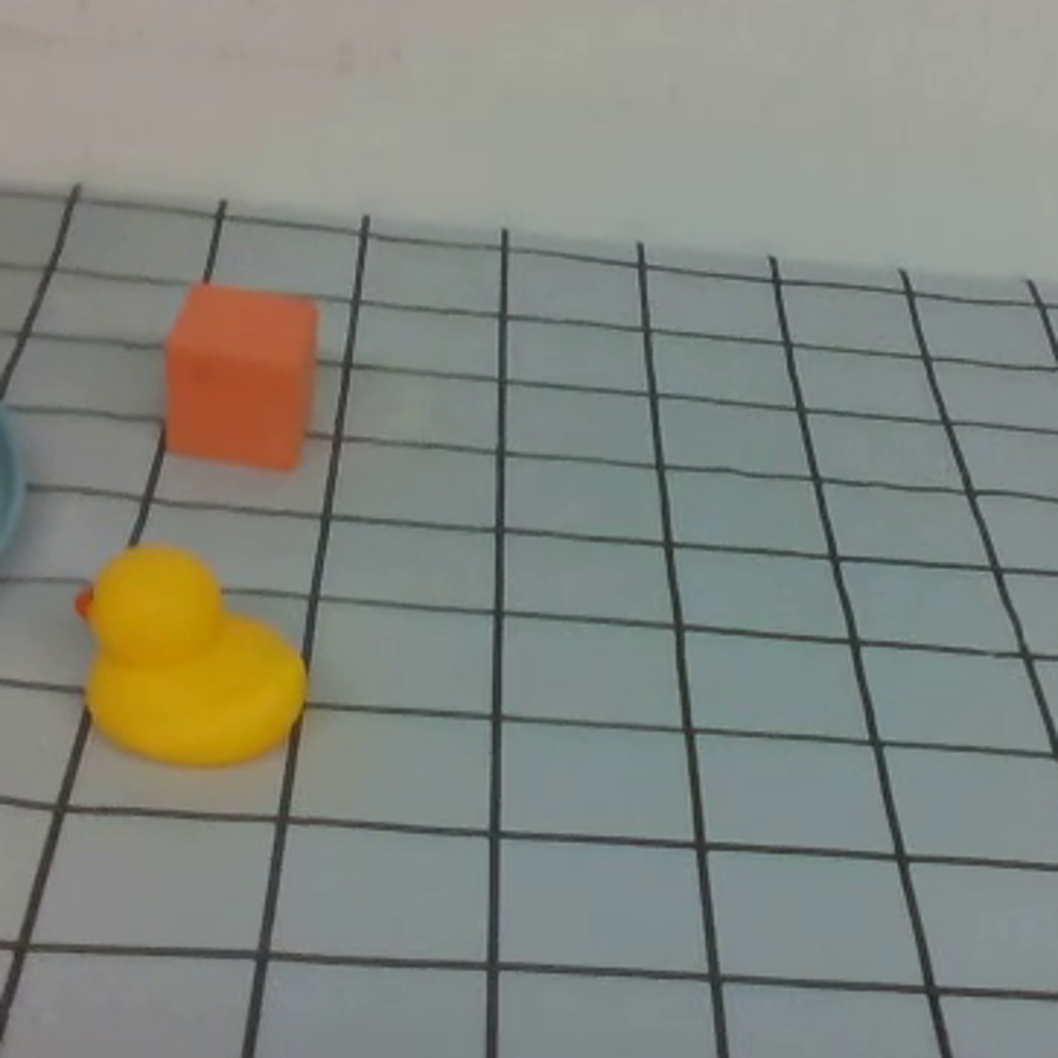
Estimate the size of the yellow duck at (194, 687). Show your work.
Real span ≈ 4.9 cm
Edges: (88, 588), (263, 751)
Apparent span = √((263 - 88)² + (751 - 588)²) = 239 px
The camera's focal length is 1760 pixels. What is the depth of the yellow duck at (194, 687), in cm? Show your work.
Depth = focal length × real span / apparent span = 1760 × 4.9 / 239 = 36.1 cm
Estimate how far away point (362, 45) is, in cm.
52.8
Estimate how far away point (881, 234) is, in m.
0.582
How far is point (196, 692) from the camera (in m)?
0.368
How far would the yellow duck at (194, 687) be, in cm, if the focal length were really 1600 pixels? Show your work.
Depth = focal length × real span / apparent span = 1600 × 4.9 / 239 = 32.8 cm
